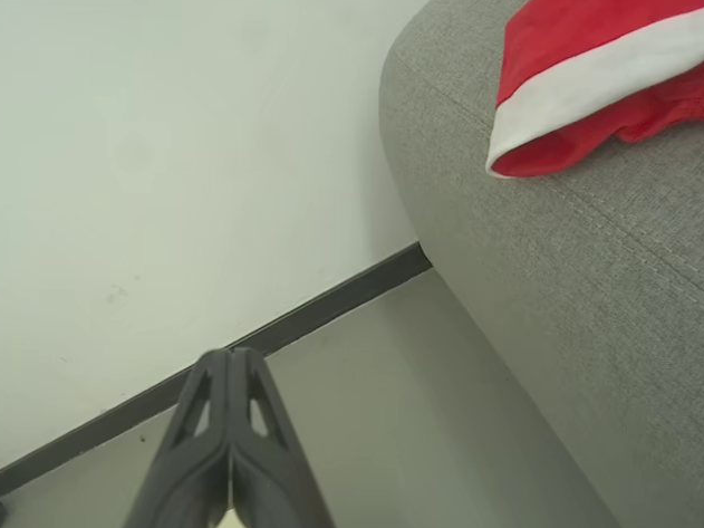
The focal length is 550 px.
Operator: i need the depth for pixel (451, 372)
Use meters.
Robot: About 0.641 m.
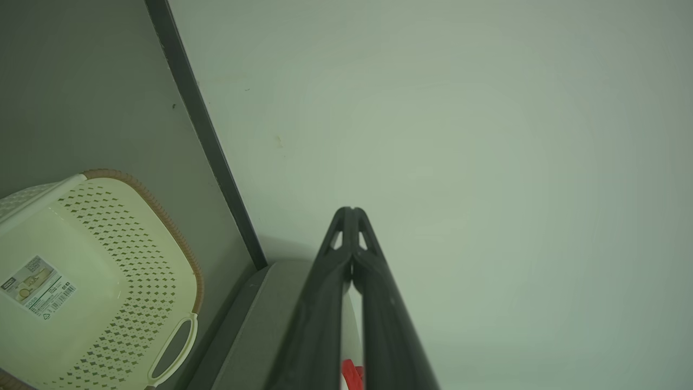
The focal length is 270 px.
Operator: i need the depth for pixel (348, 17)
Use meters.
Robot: About 0.500 m.
